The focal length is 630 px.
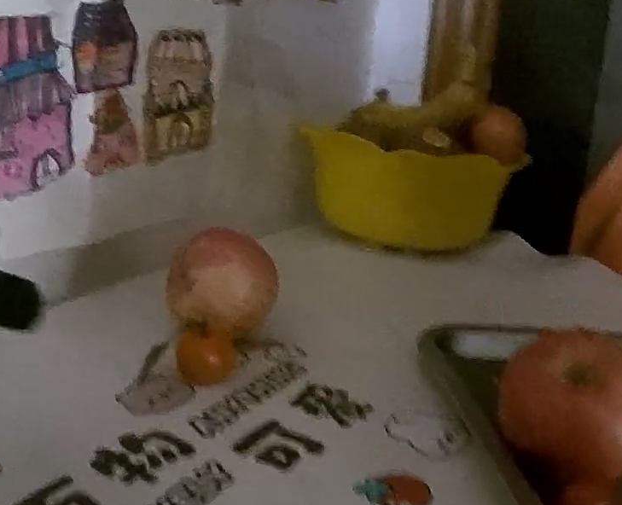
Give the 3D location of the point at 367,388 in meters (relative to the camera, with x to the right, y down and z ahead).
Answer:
(0.030, 0.072, 0.329)

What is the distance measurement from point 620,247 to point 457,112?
1.410 ft

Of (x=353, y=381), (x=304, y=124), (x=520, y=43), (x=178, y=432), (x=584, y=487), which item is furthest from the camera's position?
(x=520, y=43)

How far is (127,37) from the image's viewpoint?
1.361 feet

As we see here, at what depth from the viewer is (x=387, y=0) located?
70.9 centimetres

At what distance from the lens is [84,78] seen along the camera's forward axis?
386 mm

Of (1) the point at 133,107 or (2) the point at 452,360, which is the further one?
(1) the point at 133,107

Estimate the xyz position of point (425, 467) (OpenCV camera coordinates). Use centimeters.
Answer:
(5.0, 9.3, 26.1)

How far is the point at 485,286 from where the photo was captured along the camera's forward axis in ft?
1.71

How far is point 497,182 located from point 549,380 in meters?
0.34

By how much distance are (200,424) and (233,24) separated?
1.183 ft

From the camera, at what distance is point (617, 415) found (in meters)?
0.22

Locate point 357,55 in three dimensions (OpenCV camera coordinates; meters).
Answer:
(0.052, -0.231, 0.706)

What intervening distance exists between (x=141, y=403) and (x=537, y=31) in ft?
2.56

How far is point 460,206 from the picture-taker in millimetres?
550

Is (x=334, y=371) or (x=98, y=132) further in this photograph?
(x=98, y=132)

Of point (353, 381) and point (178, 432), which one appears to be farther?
point (353, 381)

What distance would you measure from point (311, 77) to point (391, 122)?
0.11 m

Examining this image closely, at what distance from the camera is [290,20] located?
58.4 centimetres

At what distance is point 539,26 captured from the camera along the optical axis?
0.83 metres

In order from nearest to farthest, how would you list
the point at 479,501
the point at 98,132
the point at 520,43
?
the point at 479,501, the point at 98,132, the point at 520,43

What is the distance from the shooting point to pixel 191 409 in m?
0.29

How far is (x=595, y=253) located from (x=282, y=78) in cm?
52.7
